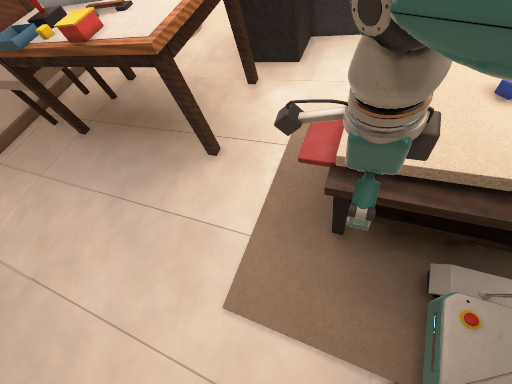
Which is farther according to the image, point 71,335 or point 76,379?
point 71,335

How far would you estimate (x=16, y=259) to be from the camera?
1.528 m

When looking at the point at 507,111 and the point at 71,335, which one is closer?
the point at 507,111

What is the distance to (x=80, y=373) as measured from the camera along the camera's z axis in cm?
109.1

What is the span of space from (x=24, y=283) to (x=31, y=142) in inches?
55.86

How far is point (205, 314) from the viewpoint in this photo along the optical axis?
1.096 meters

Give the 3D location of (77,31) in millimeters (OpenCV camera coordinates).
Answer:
(-761, -684, 1062)

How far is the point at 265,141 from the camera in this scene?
155.3 centimetres

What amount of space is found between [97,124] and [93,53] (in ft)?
3.886

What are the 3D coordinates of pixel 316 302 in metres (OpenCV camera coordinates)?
(0.245, 0.447, 1.007)

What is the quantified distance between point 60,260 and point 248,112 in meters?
1.468

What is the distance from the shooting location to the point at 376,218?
94.1 centimetres

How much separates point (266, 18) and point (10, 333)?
2372 mm

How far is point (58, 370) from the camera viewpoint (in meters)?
1.120

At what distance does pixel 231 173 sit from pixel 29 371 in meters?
1.341

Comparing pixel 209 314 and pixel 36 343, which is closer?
pixel 209 314

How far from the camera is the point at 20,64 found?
150.3cm

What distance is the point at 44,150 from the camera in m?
2.095

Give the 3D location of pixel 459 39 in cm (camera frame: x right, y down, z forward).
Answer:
(9.1, -6.9, 11.2)

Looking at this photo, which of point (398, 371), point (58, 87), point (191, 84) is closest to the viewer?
point (398, 371)

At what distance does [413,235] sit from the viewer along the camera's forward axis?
3.455ft

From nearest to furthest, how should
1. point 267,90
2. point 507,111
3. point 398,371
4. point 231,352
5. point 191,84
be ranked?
point 507,111, point 398,371, point 231,352, point 267,90, point 191,84

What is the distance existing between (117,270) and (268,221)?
0.843 metres
